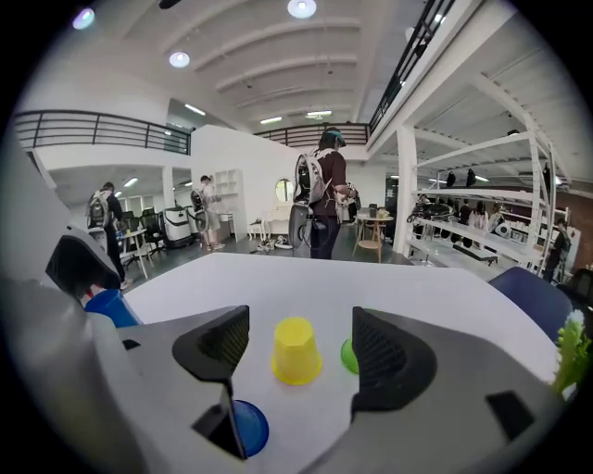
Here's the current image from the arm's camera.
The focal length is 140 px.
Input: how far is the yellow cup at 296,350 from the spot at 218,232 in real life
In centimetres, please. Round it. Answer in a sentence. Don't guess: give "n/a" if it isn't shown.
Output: Taking depth into account, the spot at 218,232 and the yellow cup at 296,350 are 418 centimetres apart.
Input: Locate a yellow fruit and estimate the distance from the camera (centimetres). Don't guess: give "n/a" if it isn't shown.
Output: n/a
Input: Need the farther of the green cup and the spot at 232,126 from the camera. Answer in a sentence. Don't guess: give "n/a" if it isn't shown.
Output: Of the green cup and the spot at 232,126, the one farther from the camera is the spot at 232,126.
